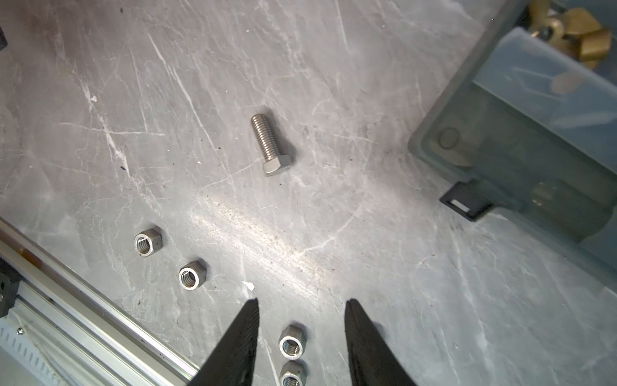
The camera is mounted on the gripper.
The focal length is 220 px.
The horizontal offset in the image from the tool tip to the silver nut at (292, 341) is 7 mm to the left.
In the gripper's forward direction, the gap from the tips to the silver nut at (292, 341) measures 67 mm.
